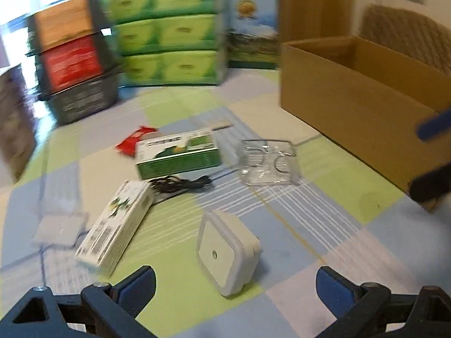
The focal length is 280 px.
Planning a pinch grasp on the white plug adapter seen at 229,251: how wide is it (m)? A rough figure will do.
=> ~0.07 m
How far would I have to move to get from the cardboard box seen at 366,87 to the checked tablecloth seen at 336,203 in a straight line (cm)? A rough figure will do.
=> ~16 cm
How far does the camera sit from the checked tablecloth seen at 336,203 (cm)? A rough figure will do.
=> ~34 cm
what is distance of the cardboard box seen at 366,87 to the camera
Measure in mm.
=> ~318 mm
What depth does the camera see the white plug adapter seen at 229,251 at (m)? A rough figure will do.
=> ~0.23 m
